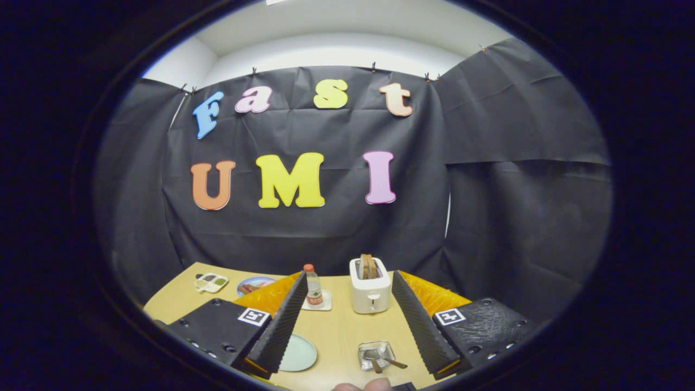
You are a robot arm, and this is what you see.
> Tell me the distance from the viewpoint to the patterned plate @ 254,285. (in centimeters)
Estimated at 59.5 centimeters.
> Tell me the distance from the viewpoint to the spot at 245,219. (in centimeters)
Estimated at 80.4 centimeters.
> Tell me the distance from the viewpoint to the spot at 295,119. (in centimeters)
Estimated at 81.8 centimeters.
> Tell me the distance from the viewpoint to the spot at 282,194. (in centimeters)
Estimated at 83.9 centimeters.
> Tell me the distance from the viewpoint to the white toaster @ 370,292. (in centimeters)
Estimated at 44.9 centimeters.
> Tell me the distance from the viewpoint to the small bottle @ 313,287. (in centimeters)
Estimated at 48.1 centimeters.
